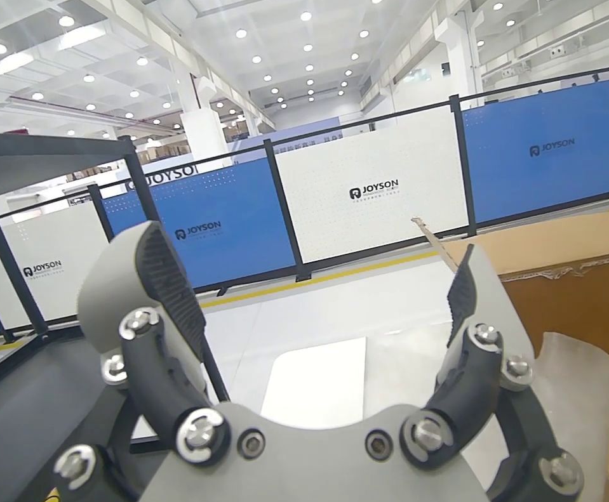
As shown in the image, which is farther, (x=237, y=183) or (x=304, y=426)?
(x=237, y=183)

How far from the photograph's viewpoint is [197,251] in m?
2.576

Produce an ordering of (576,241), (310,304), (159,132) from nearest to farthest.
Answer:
(576,241) → (310,304) → (159,132)

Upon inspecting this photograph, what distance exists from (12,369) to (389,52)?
6.977m

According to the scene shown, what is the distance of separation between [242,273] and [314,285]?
2.157 ft

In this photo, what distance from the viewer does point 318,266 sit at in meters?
2.614

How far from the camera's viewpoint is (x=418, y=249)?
2.621 m

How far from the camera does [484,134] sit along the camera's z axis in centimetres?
225.1

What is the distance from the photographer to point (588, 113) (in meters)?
2.174

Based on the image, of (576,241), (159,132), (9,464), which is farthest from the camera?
(159,132)

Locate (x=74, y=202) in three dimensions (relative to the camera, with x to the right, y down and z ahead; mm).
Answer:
(-1966, -413, 2555)

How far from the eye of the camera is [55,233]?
99.27 inches

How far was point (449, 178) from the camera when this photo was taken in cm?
236.1

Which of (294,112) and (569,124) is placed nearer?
(569,124)

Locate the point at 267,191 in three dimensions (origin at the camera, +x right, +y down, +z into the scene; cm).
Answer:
(-29.3, -48.0, 242.4)

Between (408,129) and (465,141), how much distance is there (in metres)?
0.473

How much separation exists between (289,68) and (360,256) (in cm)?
494.9

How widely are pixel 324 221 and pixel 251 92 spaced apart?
15.811 ft

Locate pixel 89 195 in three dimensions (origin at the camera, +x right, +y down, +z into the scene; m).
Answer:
(-1.743, -0.444, 2.429)

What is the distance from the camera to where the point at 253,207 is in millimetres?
2465

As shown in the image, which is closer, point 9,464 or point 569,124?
point 9,464

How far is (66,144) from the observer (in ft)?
1.455

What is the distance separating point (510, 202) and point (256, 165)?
212.0 centimetres
